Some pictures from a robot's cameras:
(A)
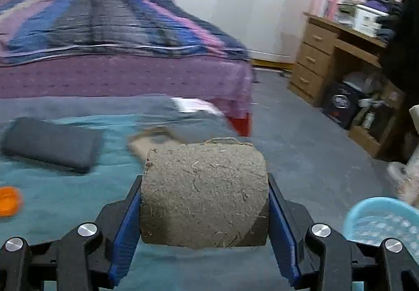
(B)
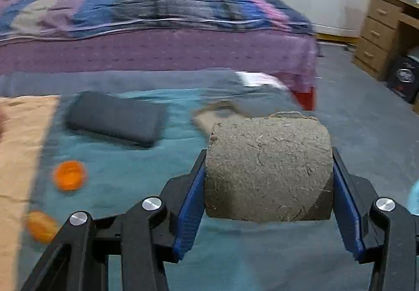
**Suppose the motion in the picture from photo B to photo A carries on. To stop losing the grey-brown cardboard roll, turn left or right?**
Left.

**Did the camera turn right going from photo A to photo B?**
No.

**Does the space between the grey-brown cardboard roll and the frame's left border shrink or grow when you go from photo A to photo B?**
Grow.

